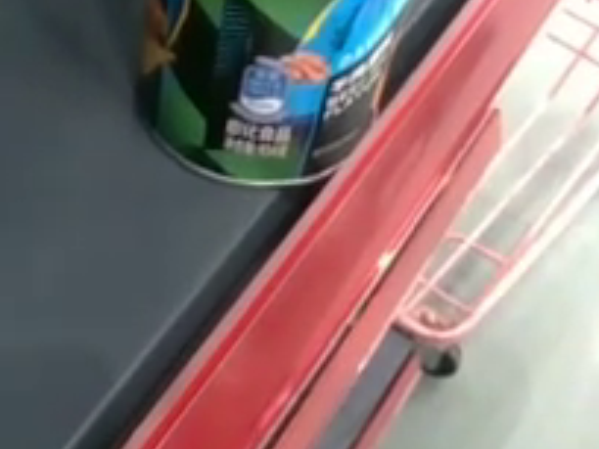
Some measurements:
Q1. How far is the point at (547, 447) from where the picture was taken (centimeters)? Answer in JSON.
A1. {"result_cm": 130}

Q2. what depth is the point at (371, 107) at
Give it in centimeters. Answer in JSON.
A2. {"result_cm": 26}

Q3. Farther one, the point at (39, 159) or the point at (409, 441)? Answer in JSON.
A3. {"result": "point at (409, 441)"}

Q4. So how far away from us is the point at (57, 22) in this picture (centimeters)? Answer in JSON.
A4. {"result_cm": 29}

Q5. Give the 3D distance separating the point at (512, 406) and the point at (39, 159). Give it in centimeters. Answer in JSON.
A5. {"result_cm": 116}

